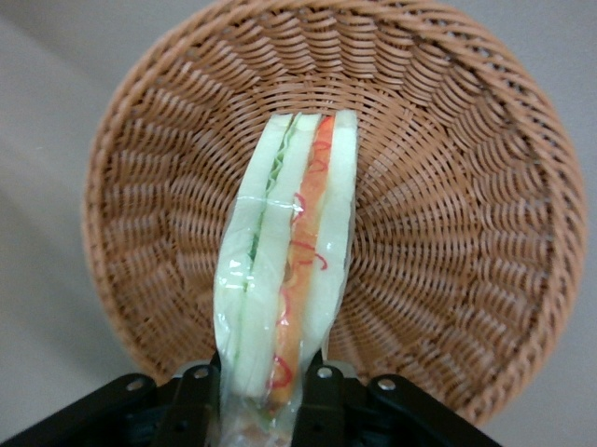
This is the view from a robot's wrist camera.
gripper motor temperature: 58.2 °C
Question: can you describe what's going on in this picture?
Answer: a black gripper is holding a wrapped sandwich with white bread and orange and green layers. behind it is a round woven basket in a tan-brown color, sitting on a plain grey surface.

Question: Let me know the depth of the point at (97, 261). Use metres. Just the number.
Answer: 0.239

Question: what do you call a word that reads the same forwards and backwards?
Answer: it's called a palindrome.

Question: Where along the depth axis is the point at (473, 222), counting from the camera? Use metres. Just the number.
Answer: 0.233

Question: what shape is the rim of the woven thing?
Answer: the rim is round, close to a circle.

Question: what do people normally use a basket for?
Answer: holding or carrying things

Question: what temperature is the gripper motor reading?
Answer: the gripper motor is reading 58.2 °c.

